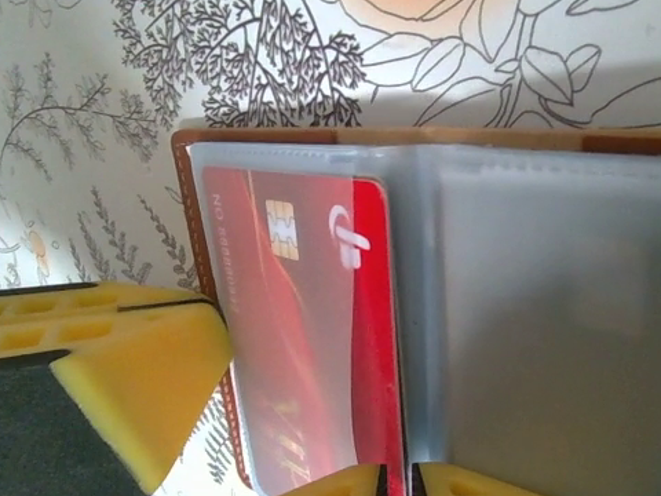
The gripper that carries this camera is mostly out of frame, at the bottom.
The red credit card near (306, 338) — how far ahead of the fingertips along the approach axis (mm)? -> 22
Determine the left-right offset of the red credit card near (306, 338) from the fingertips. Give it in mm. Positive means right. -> -18
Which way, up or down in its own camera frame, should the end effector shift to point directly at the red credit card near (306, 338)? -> up
